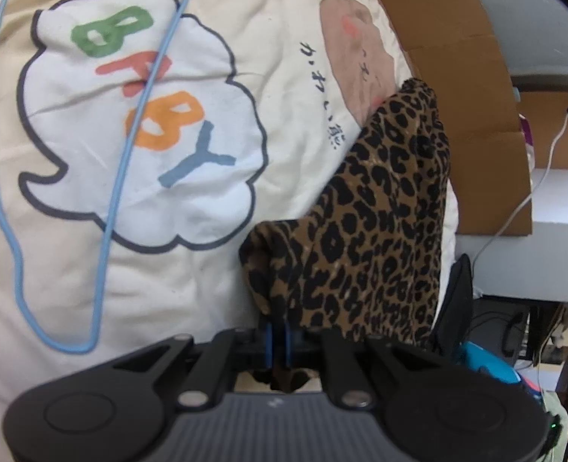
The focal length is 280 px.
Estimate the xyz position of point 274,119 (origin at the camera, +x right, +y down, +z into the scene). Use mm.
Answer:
(-6, -77, 182)

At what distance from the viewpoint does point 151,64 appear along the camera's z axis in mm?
116

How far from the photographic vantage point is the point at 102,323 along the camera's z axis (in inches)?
4.05

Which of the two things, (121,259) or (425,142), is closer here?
(121,259)

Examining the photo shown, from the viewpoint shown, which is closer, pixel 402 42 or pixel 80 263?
pixel 80 263

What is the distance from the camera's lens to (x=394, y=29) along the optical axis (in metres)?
0.452

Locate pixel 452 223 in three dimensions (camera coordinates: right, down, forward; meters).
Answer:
(0.344, -0.021, 0.488)

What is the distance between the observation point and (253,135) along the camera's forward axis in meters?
0.169

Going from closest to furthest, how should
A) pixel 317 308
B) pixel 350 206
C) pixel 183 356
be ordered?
pixel 183 356, pixel 317 308, pixel 350 206

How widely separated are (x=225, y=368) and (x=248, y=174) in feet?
0.393

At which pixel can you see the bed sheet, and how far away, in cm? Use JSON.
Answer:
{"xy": [296, 109], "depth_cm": 19.8}

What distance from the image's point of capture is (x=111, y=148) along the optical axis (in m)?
0.106

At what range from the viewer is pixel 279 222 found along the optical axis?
0.158m

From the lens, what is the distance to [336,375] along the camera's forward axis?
67 mm

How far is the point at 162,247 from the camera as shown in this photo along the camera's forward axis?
0.416 ft

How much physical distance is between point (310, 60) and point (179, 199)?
0.571ft

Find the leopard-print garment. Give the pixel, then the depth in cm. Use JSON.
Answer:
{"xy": [375, 229], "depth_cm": 22.6}

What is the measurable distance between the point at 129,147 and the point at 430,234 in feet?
1.112

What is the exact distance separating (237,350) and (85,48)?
0.158m
